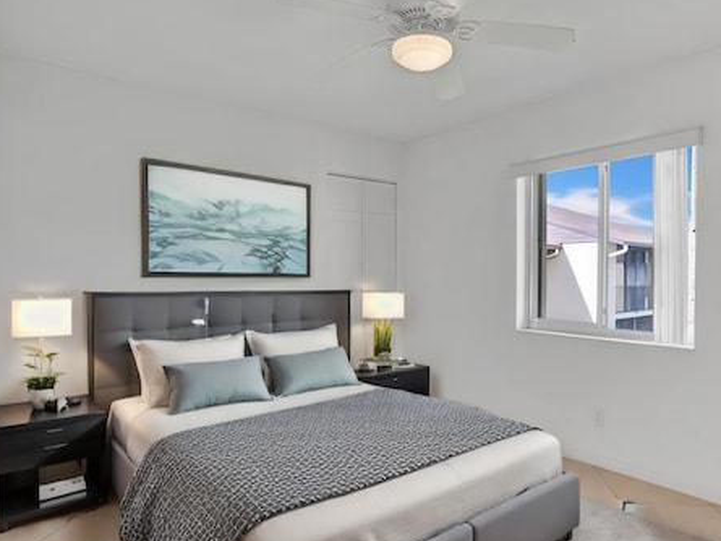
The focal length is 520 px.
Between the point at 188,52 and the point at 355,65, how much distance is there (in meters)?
0.99

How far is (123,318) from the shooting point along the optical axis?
3.53 meters

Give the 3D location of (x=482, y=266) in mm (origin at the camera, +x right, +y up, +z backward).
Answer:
(1040, 32, -4325)

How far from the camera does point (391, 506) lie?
6.26 ft

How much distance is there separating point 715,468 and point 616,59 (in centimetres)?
254

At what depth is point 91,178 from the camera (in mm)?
3533

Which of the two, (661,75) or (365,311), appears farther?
(365,311)

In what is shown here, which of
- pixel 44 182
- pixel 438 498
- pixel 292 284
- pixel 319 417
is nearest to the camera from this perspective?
pixel 438 498

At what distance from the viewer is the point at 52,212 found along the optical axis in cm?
340

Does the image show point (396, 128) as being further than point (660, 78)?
Yes

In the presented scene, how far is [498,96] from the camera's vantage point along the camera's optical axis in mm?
3781

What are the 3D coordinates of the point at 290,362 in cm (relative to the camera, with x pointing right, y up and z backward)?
(-46, -62, -353)

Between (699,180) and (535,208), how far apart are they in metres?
1.28

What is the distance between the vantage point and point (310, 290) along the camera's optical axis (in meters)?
4.43

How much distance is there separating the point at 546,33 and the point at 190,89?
2544 millimetres

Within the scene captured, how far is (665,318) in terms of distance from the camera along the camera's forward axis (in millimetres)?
3284

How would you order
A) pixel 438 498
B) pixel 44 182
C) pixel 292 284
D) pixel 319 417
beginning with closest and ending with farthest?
pixel 438 498 < pixel 319 417 < pixel 44 182 < pixel 292 284

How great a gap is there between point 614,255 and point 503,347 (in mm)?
1136

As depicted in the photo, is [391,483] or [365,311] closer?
[391,483]

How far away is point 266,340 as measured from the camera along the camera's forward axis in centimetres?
373

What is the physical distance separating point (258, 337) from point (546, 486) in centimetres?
219

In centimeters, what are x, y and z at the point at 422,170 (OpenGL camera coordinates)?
(60, 94, -491)

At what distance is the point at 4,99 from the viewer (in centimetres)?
326
